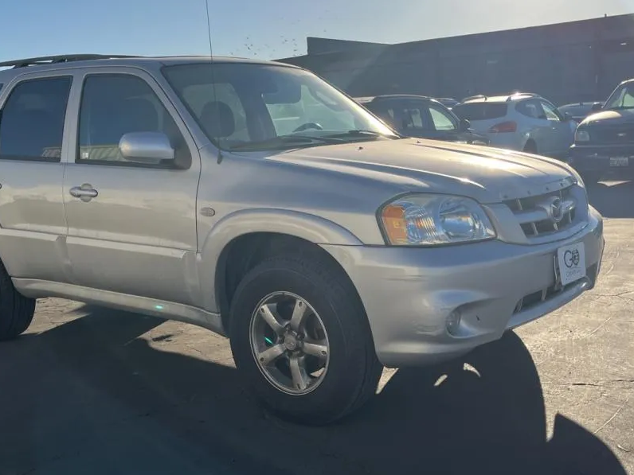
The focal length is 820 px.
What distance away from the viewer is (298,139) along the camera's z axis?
15.6ft

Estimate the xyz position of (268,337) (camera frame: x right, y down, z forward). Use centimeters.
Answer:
(-24, 50, 409)

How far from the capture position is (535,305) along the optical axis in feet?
12.8

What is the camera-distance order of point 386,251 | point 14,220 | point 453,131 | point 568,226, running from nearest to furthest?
point 386,251 → point 568,226 → point 14,220 → point 453,131

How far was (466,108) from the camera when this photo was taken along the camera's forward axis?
15.4 m

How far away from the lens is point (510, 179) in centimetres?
406

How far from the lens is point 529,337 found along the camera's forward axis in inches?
208

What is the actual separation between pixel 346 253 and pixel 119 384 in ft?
6.25

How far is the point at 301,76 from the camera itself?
552cm

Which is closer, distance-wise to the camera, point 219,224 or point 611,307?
point 219,224

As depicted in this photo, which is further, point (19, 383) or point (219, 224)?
point (19, 383)

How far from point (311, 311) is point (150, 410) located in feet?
3.81

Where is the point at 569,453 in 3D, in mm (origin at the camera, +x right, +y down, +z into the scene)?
(1097, 943, 3560)

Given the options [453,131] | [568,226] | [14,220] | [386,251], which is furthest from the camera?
[453,131]

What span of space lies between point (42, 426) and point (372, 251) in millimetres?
1989

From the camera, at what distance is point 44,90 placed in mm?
5383

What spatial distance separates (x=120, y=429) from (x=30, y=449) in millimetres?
437

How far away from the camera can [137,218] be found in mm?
4601

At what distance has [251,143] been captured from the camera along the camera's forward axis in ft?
15.1

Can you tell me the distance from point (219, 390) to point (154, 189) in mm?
1190

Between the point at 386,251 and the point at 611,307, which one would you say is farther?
the point at 611,307

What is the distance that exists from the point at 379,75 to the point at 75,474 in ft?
123

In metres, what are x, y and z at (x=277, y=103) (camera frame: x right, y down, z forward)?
(-0.25, -0.84, 5.11)
